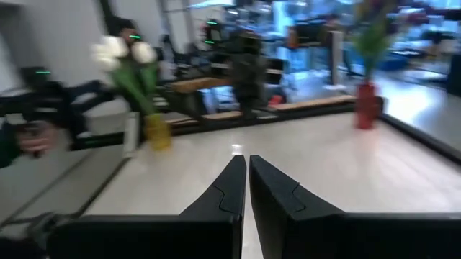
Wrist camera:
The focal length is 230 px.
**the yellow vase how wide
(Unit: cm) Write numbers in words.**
Seven centimetres

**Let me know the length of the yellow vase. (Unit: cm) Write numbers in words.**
Eleven centimetres

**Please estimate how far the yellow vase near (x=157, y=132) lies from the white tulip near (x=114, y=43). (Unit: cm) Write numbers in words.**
Twenty-eight centimetres

